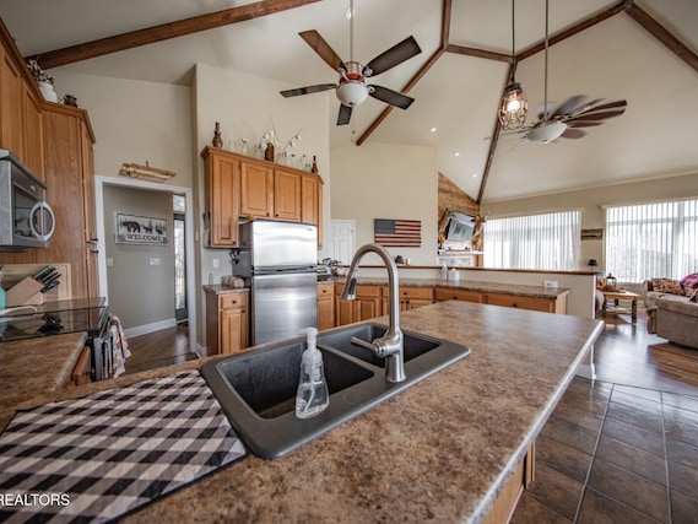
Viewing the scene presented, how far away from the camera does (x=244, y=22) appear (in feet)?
8.94

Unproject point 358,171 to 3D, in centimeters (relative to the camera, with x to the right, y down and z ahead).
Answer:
(20, -187, 569)

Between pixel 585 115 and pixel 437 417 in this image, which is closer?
pixel 437 417

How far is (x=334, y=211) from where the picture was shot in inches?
222

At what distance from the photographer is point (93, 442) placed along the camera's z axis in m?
0.48

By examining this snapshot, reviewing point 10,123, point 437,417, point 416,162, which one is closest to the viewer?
point 437,417

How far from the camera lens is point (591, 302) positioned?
2.69 meters

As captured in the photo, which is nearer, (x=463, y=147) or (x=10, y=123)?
(x=10, y=123)

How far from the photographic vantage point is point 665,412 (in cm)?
207

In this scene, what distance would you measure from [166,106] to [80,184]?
151 centimetres

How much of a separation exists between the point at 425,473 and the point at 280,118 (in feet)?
13.7

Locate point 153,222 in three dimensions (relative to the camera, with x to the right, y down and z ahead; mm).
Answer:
(-3100, -623, 4408)

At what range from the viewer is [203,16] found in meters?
2.51

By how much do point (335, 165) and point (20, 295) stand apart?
187 inches

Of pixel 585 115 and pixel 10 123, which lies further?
pixel 585 115

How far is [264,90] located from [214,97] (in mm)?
688

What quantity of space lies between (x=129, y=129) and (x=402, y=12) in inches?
129

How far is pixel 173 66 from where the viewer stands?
9.92ft

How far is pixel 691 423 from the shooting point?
6.33 ft

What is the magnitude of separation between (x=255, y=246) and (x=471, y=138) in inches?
211

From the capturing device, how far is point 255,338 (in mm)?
2901

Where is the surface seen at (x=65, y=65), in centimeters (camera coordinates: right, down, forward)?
(-270, -187, 265)

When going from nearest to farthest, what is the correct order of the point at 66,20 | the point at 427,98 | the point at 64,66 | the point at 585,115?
the point at 66,20, the point at 64,66, the point at 585,115, the point at 427,98
